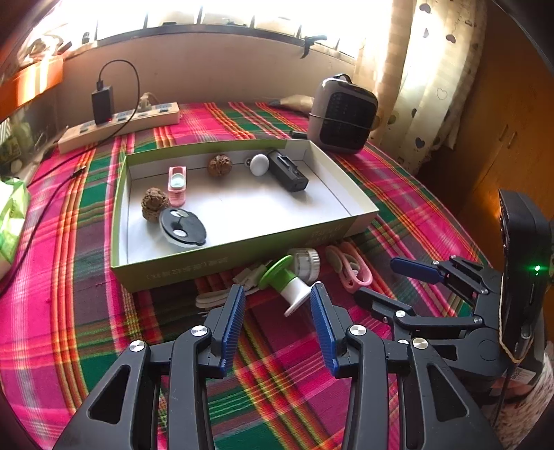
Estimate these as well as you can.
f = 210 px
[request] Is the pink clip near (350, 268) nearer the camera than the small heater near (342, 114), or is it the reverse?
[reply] The pink clip
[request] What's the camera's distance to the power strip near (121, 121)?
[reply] 257 millimeters
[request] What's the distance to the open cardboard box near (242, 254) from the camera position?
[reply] 150 millimeters
